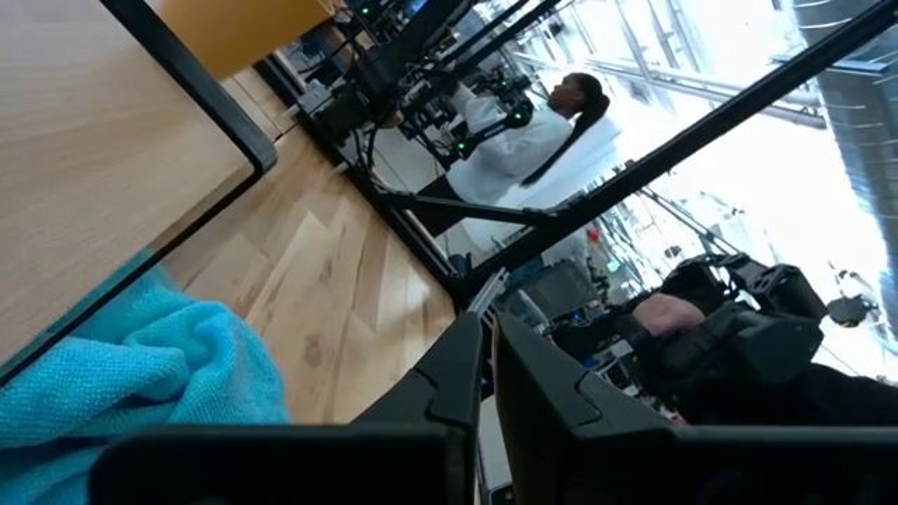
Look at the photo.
The end effector points straight at the teal cloth at (163, 364) after shifting 14cm to the left and 6cm down.
The approach-axis offset between the TCP and the teal cloth at (163, 364) is 7cm.
